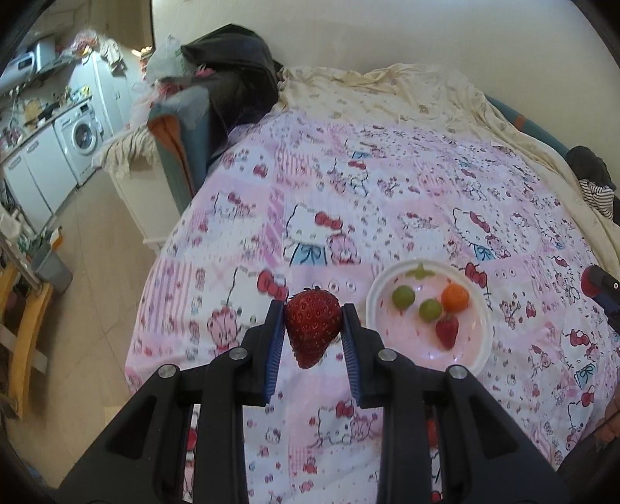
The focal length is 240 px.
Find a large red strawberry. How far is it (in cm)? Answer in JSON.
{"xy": [313, 330], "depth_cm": 10.2}
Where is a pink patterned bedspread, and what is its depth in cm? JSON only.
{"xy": [349, 186], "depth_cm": 45.7}
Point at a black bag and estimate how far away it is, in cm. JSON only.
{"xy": [233, 62], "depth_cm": 75.0}
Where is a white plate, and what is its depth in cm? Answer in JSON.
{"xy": [486, 333], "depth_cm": 25.3}
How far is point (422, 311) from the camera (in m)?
0.288
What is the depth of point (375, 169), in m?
0.510
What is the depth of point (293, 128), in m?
0.578
